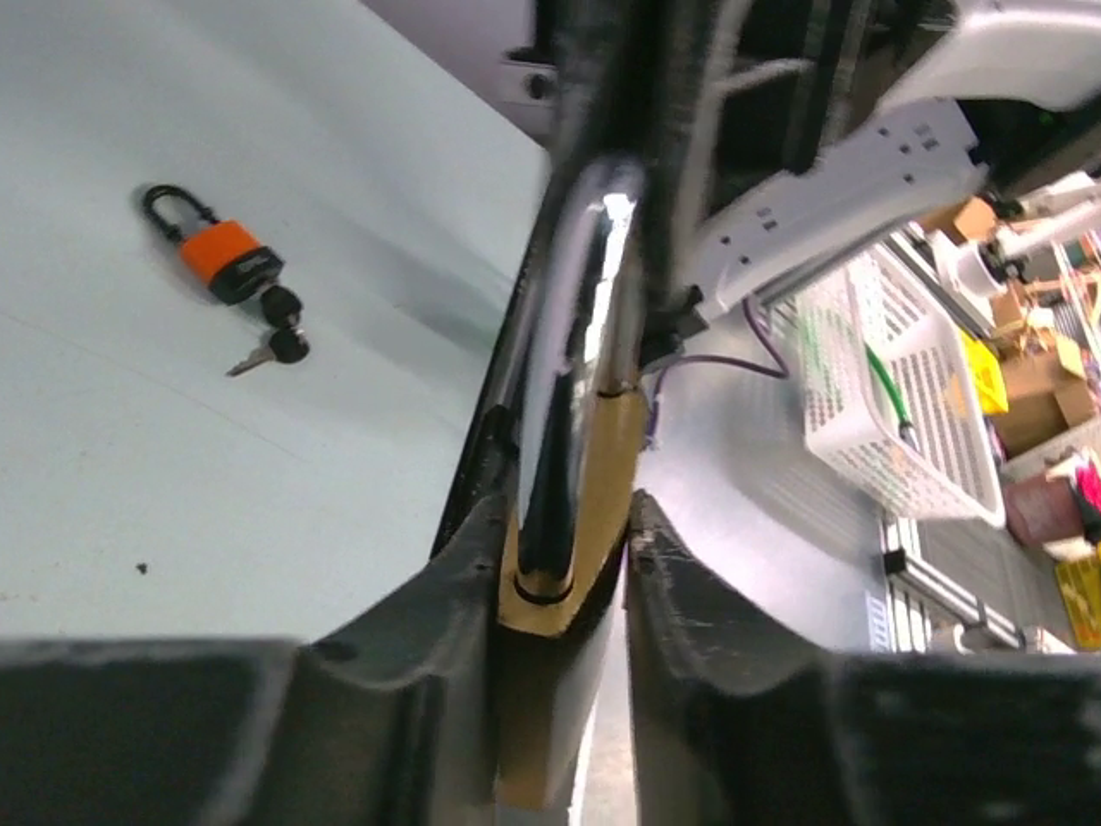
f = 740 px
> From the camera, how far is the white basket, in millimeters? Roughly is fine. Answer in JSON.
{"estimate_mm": 803}
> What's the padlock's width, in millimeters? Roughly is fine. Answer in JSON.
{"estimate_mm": 35}
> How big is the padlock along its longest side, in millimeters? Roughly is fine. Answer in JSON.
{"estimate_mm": 89}
